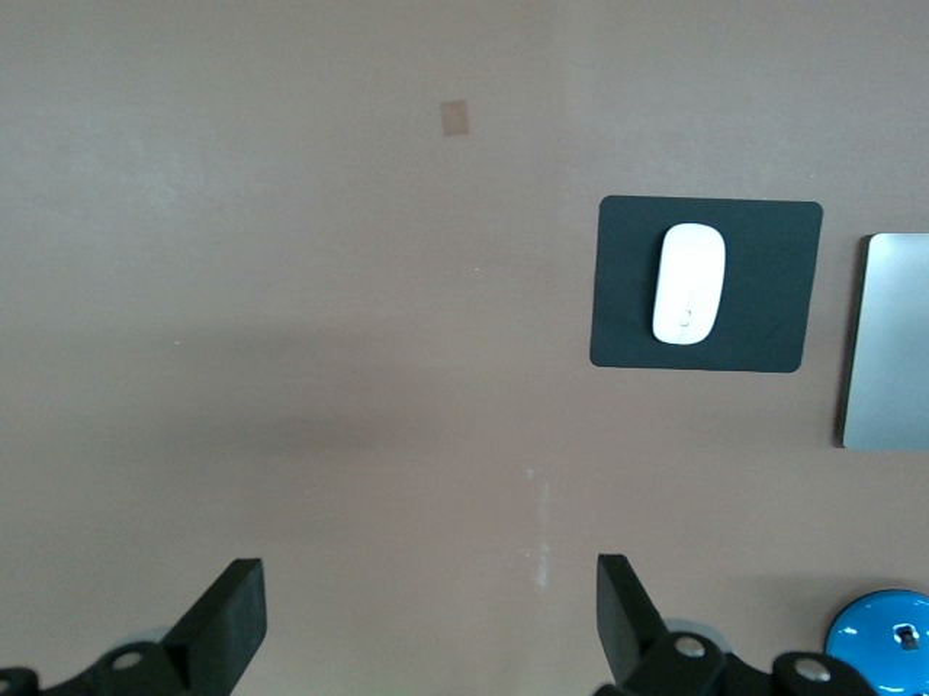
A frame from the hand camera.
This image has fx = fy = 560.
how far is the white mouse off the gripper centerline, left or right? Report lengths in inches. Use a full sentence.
Taken left-right from the claw, the white mouse is located 8.3in to the right.
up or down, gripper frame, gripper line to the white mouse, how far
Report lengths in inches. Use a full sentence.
In the wrist view, the vertical jog that puts the tool tip in line with the white mouse is 4.3in up.
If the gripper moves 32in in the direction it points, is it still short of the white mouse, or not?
no
